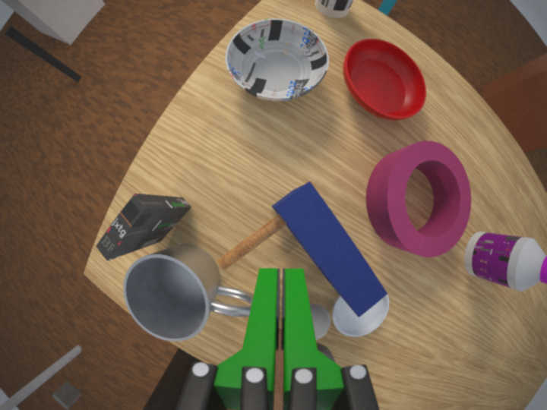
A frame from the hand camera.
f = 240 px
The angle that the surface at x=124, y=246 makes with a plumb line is 0 deg.
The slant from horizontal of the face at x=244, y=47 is 54 deg.
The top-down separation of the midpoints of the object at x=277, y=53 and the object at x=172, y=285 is 241mm.
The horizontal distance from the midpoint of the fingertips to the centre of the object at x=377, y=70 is 218mm.
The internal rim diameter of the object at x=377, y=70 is 98mm.
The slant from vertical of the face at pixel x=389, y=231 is 0 deg.
